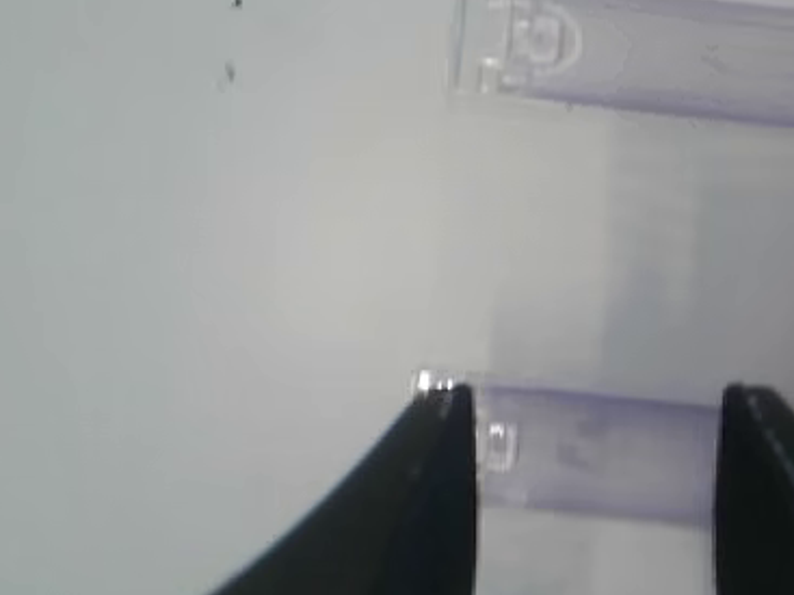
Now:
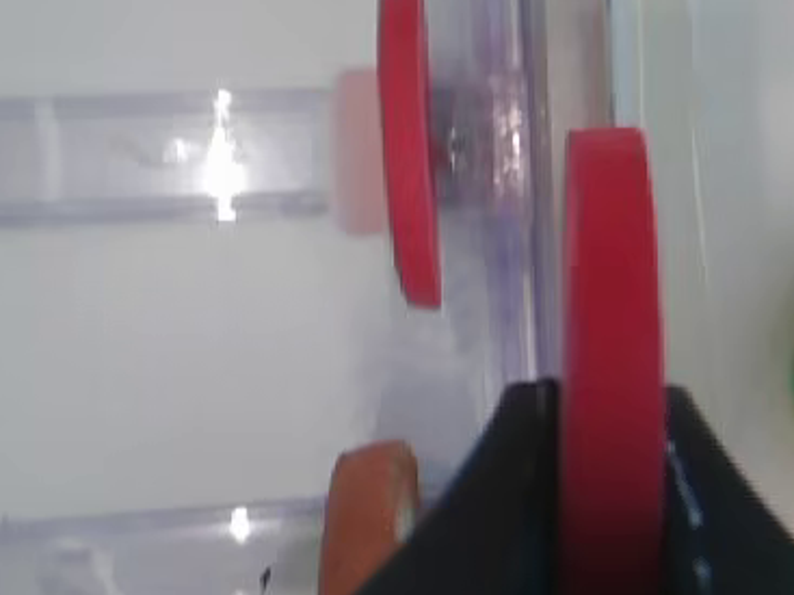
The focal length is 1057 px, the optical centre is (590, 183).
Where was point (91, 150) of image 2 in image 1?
[672, 44]
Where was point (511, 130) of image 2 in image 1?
out of view
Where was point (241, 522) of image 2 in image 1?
hidden
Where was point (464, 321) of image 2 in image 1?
out of view
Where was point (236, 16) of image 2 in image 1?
out of view
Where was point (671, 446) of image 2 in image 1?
on the gripper
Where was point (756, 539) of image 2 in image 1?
on the gripper
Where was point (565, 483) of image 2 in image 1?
on the gripper
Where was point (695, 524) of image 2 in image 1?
on the gripper
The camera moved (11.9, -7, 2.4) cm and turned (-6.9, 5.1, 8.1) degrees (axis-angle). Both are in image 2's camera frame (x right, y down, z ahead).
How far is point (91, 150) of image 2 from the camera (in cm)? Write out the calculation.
Same point in image 1: (672, 44)
Lens distortion: small
With the camera's turn undone = (672, 44) rotated by (6.9, -5.1, -8.1) degrees = (549, -91)
Disparity in x = 549 - 91 = 458 px
Pixels from centre = 549 - 590 = -41 px
Depth = (focal length × move right - pixels from centre × move ahead) / disparity = (1057 × 11.9 - (-41) × 2.4) / 458 = (12578.3 - (-98.4)) / 458 = 12676.7 / 458 = 27.7 cm
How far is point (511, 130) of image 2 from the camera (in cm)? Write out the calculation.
Same point in image 1: out of view, so can't triangulate
Depth ≈ 29.0 cm
